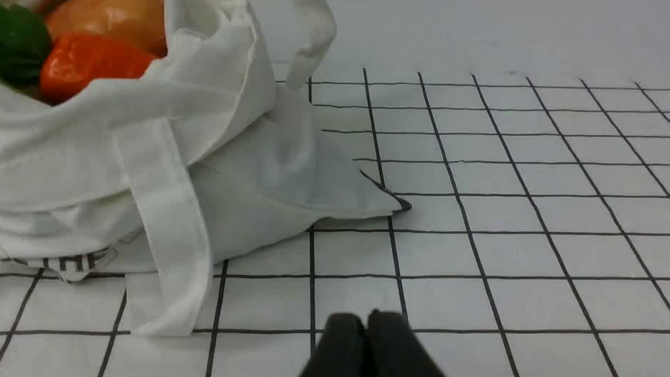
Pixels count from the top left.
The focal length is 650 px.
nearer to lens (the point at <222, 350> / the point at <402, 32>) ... The point at <222, 350>.
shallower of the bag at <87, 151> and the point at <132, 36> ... The bag at <87, 151>.
